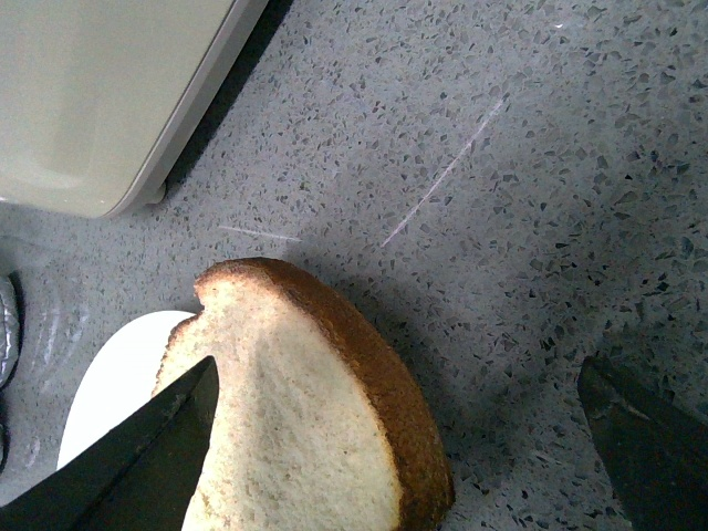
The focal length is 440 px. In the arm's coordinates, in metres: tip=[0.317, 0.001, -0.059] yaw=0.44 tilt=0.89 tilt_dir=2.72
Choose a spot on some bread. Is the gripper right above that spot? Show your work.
Bread: at (325, 437)
Where the gripper would land: (388, 369)
Offset right in the image ~ -0.009 m
Offset up in the image ~ -0.015 m
Image right, in the arm's axes = (cos(yaw), sin(yaw)) = (cos(0.44), sin(0.44)) = (0.905, 0.426)
Image up, in the arm's axes = (-sin(yaw), cos(yaw)) = (-0.426, 0.905)
Move = offset right * image right + offset up * image up = -0.009 * (0.905, 0.426) + (-0.015) * (-0.426, 0.905) = (-0.002, -0.017) m
New position = tip + move = (0.317, 0.001) + (-0.002, -0.017) = (0.315, -0.016) m
Length of the move = sqrt((-0.002)**2 + (-0.017)**2) = 0.017 m
Lined up (within 0.02 m)? 0.017 < 0.02, so yes
